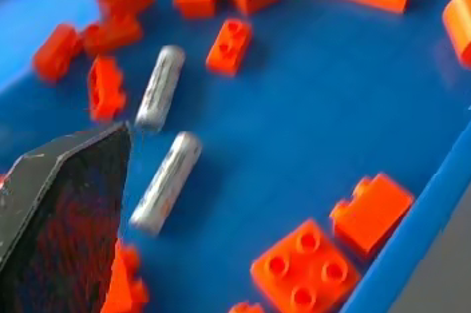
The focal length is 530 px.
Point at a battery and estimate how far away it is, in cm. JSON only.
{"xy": [158, 199], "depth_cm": 21.3}
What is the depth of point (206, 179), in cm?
22.7
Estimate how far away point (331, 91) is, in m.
0.248
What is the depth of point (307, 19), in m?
0.277
